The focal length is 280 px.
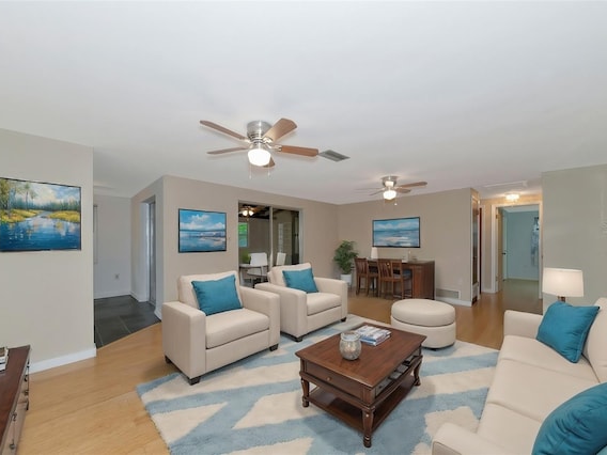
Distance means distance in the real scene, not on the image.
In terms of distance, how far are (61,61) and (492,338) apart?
189 inches

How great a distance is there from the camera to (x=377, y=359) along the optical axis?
204 centimetres

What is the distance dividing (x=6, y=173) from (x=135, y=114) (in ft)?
4.78

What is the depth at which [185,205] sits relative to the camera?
4.41 metres

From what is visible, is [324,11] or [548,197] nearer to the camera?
[324,11]

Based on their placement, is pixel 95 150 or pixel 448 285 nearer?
pixel 95 150

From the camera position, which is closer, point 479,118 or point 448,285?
point 479,118

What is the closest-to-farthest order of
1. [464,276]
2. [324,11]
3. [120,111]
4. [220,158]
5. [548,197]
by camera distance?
[324,11]
[120,111]
[220,158]
[548,197]
[464,276]

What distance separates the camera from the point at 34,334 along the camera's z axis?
263 cm

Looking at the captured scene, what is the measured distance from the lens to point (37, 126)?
2.42 meters

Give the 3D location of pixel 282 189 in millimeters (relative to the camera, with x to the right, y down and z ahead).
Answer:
(-419, -750, 5490)

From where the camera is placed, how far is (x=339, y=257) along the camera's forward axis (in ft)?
23.1

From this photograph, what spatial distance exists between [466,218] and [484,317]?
6.21 feet

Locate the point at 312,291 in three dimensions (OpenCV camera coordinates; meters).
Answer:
(0.13, 0.92, 4.01)

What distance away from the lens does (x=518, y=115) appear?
225 centimetres

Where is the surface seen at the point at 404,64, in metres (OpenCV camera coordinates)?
(0.57, -0.92, 1.58)

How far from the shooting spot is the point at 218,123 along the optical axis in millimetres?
2344

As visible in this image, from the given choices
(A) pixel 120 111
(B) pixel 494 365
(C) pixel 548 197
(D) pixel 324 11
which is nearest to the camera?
(D) pixel 324 11

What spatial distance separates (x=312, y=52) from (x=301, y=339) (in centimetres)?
299

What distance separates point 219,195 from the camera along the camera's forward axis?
4.90 metres

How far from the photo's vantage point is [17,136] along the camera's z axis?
2.54 metres

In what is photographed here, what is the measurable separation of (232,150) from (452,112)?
6.03 feet

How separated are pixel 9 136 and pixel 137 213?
3.36 meters
